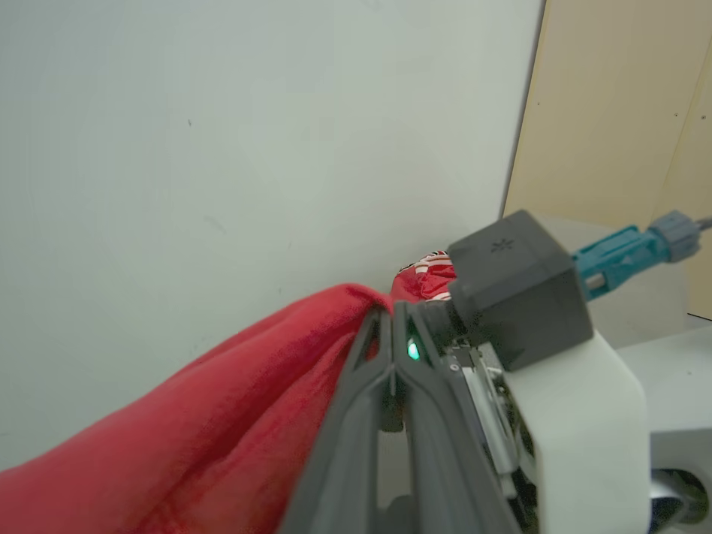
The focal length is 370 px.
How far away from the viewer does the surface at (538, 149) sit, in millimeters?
1268 mm
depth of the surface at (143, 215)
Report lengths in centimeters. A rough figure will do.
58 cm
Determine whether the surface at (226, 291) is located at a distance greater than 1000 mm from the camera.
nope
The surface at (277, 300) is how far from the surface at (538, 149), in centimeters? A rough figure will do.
105 cm
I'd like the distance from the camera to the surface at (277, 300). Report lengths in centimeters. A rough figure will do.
83 cm
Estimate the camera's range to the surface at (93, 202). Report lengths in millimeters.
531 mm
